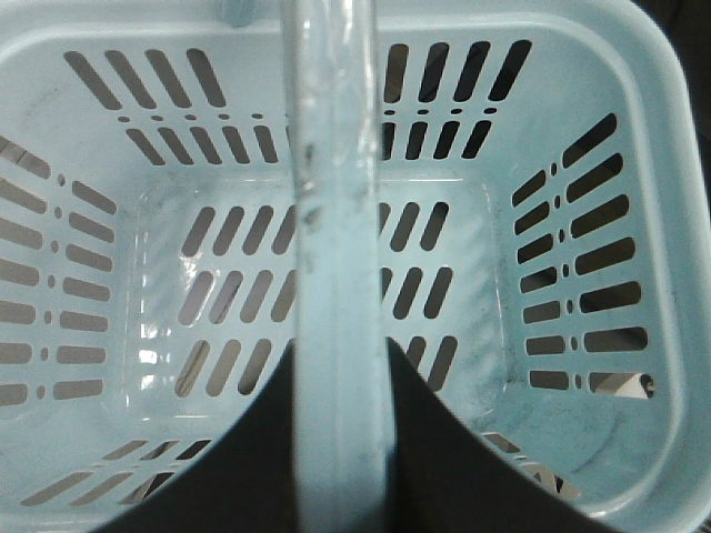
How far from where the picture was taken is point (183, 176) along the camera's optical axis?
1.114 feet

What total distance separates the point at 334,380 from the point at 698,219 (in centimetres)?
15.5

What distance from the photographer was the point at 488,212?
0.333 meters

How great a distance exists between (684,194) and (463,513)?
0.159m

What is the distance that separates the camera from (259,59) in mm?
226

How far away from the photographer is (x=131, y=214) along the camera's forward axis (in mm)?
334

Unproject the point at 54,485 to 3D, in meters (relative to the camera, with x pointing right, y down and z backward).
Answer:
(-0.111, 0.095, -0.216)

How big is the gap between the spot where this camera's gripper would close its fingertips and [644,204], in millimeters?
138

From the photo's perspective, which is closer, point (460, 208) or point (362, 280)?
point (362, 280)

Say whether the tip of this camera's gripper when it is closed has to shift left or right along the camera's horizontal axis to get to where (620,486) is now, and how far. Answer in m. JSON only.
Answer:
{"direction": "right", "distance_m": 0.089}

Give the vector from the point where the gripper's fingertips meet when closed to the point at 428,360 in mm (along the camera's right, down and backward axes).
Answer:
(51, 39, -201)

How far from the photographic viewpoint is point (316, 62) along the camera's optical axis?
0.090 metres

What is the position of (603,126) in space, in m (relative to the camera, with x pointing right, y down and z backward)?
(0.107, -0.047, -0.224)

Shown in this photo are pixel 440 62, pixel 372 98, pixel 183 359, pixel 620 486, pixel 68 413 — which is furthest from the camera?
pixel 183 359

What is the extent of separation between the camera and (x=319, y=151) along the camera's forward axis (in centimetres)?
8.9

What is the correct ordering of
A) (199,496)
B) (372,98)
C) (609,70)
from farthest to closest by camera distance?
(609,70)
(372,98)
(199,496)

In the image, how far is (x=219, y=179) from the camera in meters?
0.343

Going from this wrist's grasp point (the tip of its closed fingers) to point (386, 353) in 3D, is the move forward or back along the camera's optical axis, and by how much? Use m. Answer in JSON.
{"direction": "back", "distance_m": 0.035}

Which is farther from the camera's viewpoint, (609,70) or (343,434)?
(609,70)

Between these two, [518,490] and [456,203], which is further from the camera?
[456,203]

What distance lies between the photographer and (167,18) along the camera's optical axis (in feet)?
0.695

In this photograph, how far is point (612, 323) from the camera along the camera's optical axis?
216 mm

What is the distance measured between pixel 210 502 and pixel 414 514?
0.028 metres

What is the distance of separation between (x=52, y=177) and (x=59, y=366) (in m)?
0.092

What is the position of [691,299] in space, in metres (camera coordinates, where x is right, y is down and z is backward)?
(0.114, 0.018, -0.179)

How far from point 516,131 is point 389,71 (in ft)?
0.255

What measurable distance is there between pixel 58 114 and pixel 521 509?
0.821 feet
